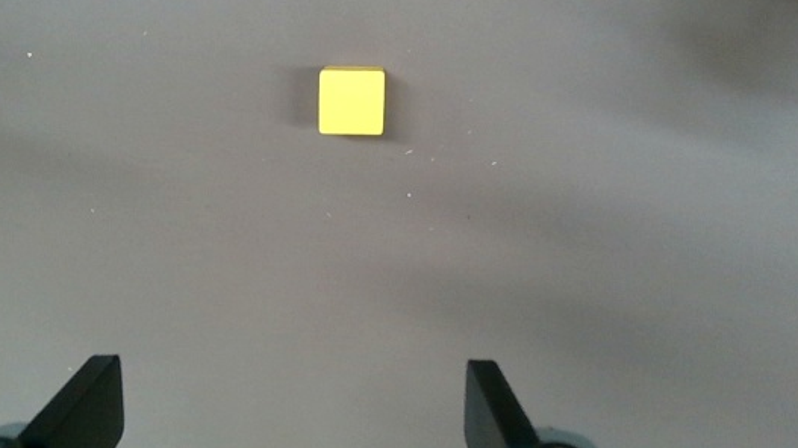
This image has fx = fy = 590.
Is the yellow block at (350, 90)'s width bigger than 0.1 meters? Return a boolean. false
